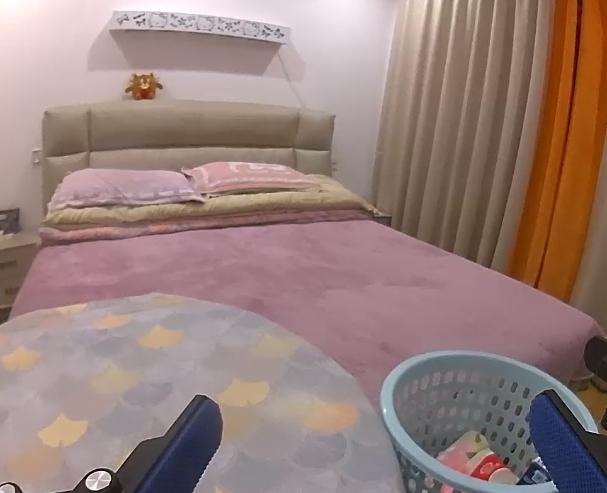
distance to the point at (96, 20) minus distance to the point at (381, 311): 78 cm
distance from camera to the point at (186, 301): 55 cm
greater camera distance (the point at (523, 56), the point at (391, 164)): The point at (391, 164)
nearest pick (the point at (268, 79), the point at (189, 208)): The point at (189, 208)
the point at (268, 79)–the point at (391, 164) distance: 105 cm
